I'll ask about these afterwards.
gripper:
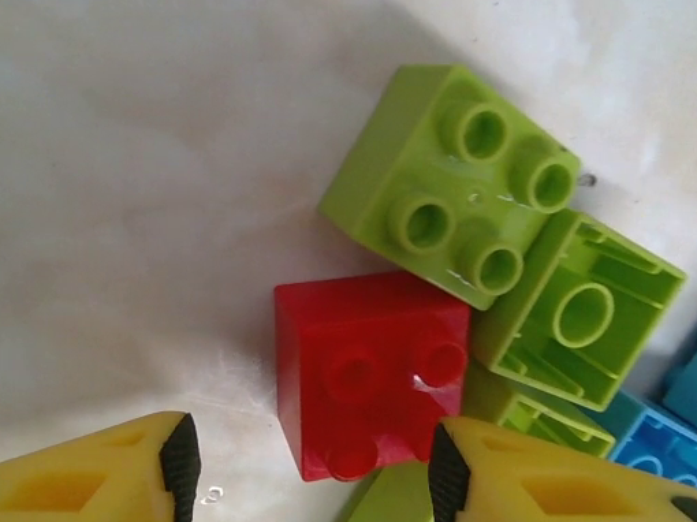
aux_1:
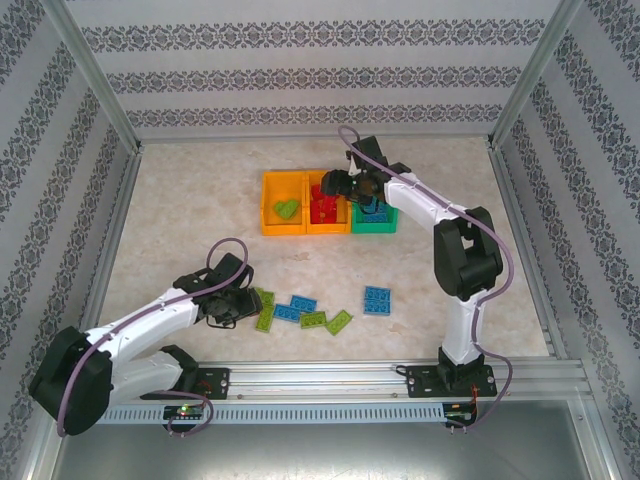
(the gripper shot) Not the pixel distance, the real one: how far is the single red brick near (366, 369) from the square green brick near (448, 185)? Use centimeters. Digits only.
3.4

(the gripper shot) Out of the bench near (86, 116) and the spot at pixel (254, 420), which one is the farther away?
spot at pixel (254, 420)

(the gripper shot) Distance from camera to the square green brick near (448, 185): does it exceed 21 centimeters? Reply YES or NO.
NO

